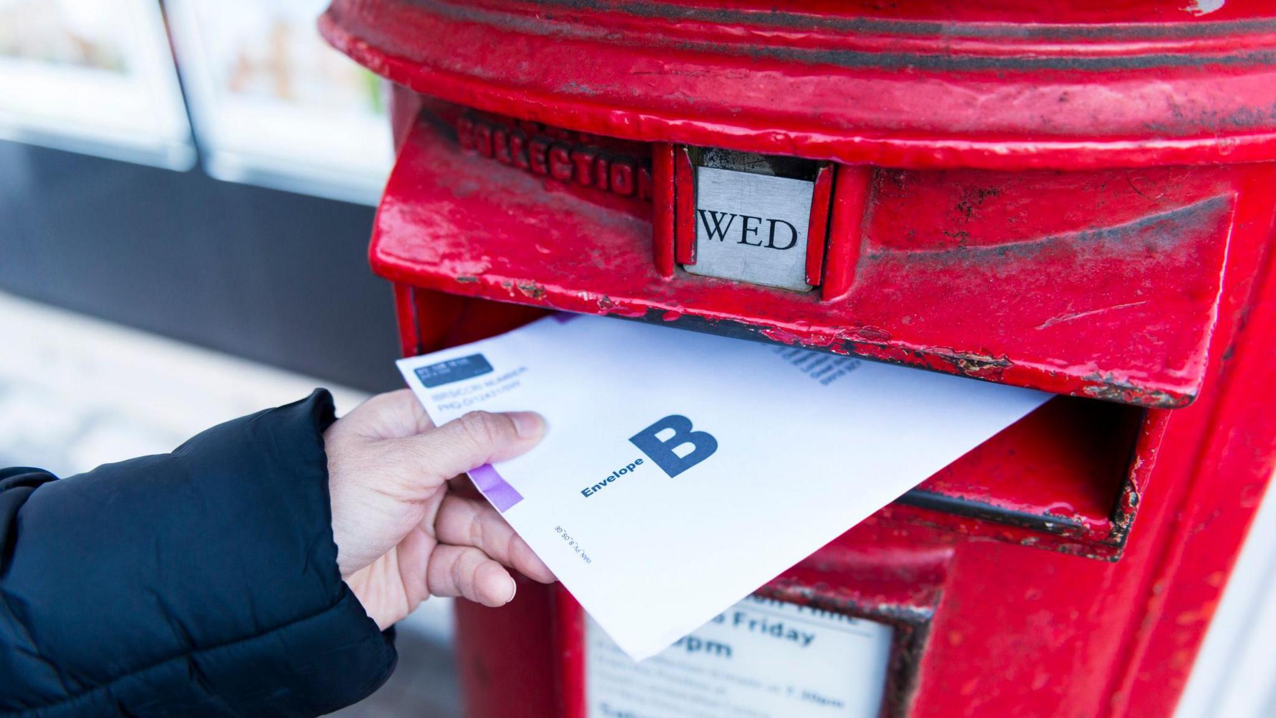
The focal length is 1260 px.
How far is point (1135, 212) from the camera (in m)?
0.405
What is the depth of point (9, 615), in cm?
45.4
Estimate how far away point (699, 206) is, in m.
0.414
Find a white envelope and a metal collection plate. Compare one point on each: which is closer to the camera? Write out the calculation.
White envelope: pixel (699, 457), depth ≈ 46.5 cm
Metal collection plate: pixel (752, 227), depth ≈ 41.2 cm
Compare the depths: 41.2 < 46.5
Answer: metal collection plate
